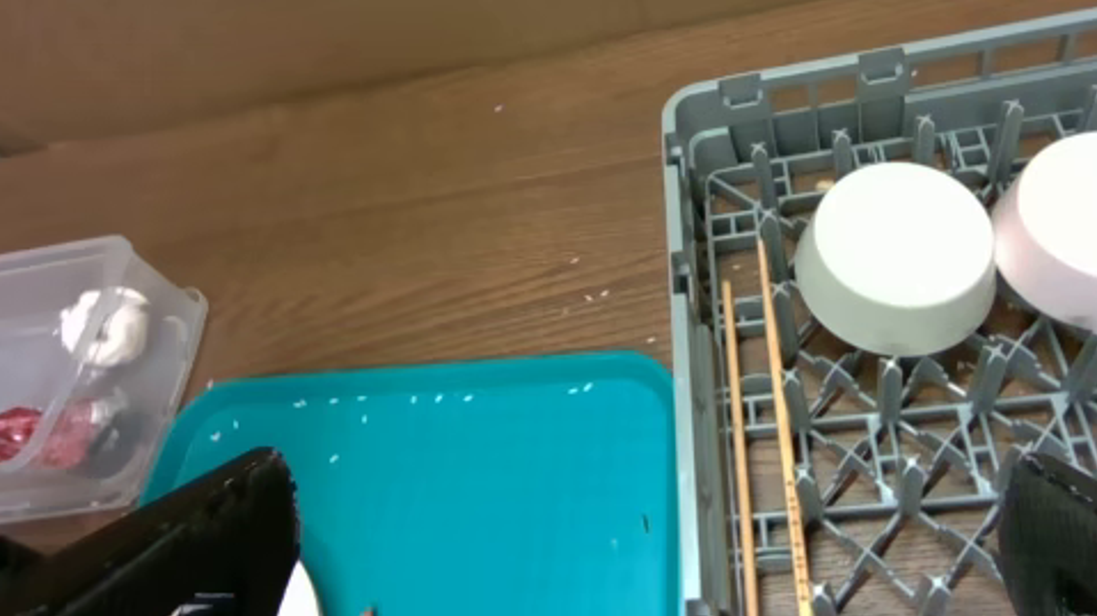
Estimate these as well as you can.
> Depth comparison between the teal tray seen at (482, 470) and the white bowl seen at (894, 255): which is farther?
The teal tray is the farther one.
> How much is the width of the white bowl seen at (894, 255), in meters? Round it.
I'd put it at 0.11 m.
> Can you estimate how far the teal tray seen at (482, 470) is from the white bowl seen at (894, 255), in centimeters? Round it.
Straight line: 31 cm.
